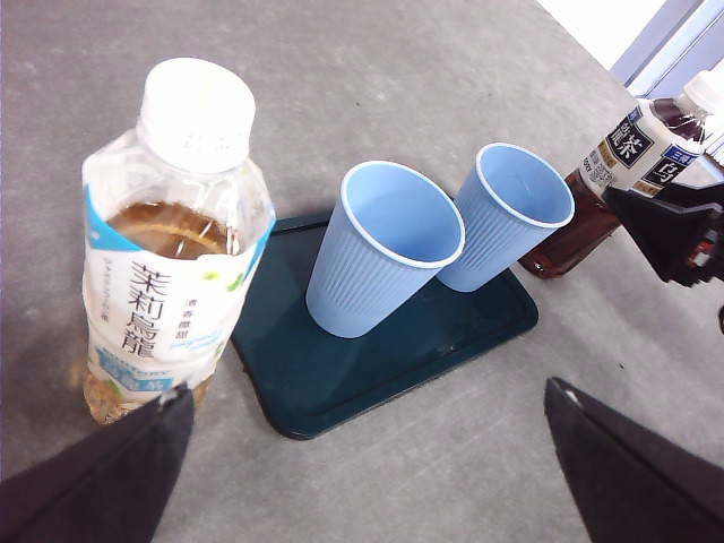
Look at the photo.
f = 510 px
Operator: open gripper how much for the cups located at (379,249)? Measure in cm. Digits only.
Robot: 7.3
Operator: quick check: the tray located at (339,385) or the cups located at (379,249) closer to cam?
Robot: cups
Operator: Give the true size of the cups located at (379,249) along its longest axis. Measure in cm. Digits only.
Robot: 12.0
